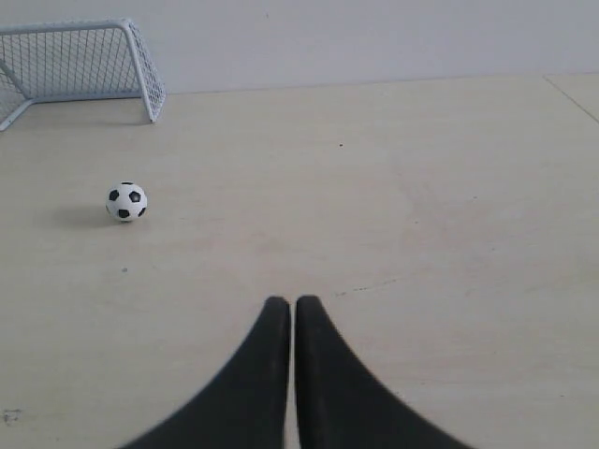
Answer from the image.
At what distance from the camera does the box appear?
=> I can't find the box in this picture.
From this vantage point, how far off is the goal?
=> 623 millimeters
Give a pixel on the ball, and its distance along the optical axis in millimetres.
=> (126, 202), 411 millimeters
